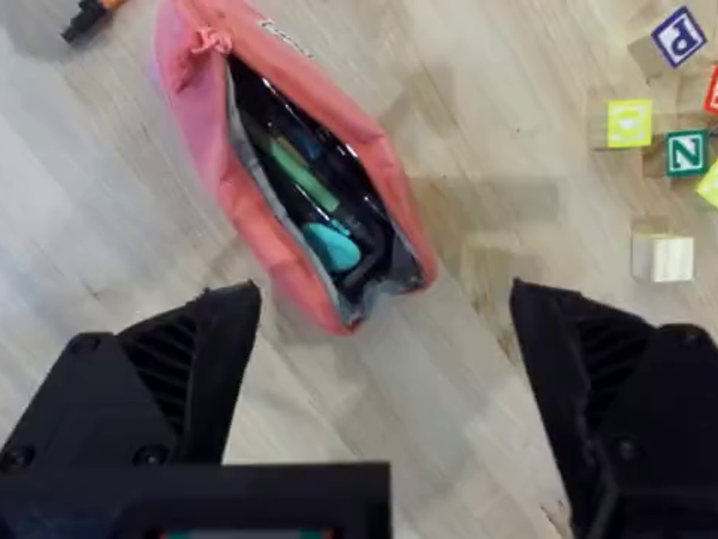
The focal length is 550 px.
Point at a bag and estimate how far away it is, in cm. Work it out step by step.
Position in the image: (204, 122)
Endpoints: (217, 197), (353, 102)
Apparent span = √((353 − 217)² + (197 − 102)²) = 166 px
Real span ≈ 9.1 cm
Depth = focal length × real span / apparent span = 550 × 9.1 / 166 = 30.2 cm
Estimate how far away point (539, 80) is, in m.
0.382
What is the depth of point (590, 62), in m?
0.384
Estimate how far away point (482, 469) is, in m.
0.426
